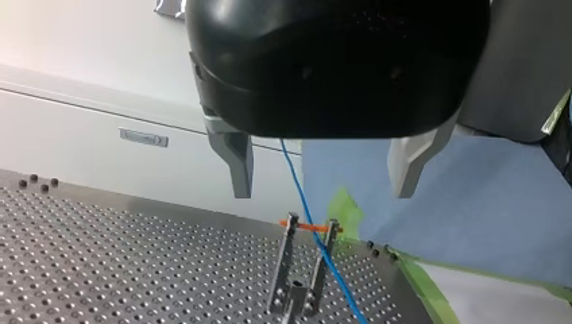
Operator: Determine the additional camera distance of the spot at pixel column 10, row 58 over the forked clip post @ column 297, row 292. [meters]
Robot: Approximately 0.98 meters.
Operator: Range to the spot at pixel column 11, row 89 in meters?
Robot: Approximately 1.02 meters.
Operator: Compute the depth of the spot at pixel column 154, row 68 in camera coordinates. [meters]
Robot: Approximately 1.27 meters.
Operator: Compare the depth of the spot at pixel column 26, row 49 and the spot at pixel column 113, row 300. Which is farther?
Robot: The spot at pixel column 26, row 49.
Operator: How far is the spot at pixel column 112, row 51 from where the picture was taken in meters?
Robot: Approximately 1.25 meters.
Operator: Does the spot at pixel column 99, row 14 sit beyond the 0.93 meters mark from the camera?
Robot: Yep.
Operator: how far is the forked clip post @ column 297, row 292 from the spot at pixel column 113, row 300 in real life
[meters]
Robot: Approximately 0.23 meters.
